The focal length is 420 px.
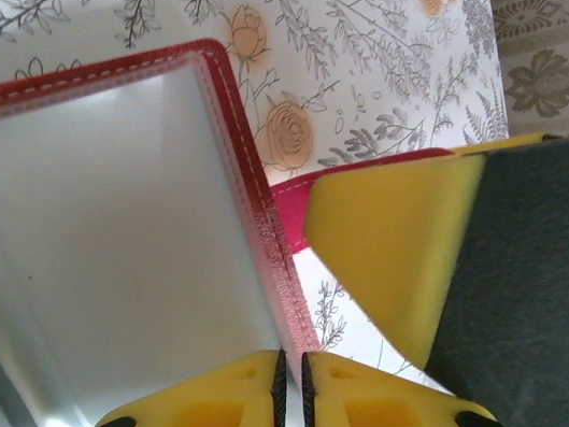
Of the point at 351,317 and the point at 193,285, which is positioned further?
the point at 351,317

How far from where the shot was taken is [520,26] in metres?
0.412

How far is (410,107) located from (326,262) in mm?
184

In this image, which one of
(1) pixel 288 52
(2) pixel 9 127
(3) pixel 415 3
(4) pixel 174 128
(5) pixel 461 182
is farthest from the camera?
(3) pixel 415 3

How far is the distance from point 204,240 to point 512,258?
0.082 meters

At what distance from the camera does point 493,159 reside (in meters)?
0.060

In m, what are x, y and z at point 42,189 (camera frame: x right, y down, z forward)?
(-0.055, -0.005, 0.095)

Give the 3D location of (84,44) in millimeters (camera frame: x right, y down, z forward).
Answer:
(-51, -43, 106)

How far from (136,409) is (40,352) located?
0.045m

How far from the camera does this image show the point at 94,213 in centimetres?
10.2

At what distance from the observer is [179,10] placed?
0.418ft

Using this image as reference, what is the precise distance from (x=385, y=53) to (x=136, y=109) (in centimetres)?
15.8

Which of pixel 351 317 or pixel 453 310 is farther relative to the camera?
pixel 351 317

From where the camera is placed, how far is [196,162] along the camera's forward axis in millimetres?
118

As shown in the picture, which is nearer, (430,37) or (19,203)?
(19,203)

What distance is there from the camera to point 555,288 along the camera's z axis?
0.197ft

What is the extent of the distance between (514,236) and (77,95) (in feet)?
0.316

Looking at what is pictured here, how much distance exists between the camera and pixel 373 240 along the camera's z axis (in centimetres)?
7.5

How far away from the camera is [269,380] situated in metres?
0.075

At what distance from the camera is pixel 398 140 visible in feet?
0.757

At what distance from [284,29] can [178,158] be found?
0.080 m

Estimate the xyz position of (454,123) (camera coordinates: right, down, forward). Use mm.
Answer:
(120, -64, 293)

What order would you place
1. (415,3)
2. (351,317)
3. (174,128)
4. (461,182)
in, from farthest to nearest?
1. (415,3)
2. (351,317)
3. (174,128)
4. (461,182)
